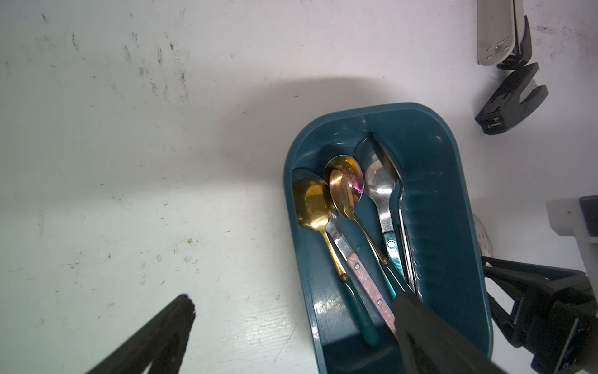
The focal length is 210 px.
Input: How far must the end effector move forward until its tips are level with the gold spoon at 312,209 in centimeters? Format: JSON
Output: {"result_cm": 10.8}
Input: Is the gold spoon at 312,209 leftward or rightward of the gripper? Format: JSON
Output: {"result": "right"}
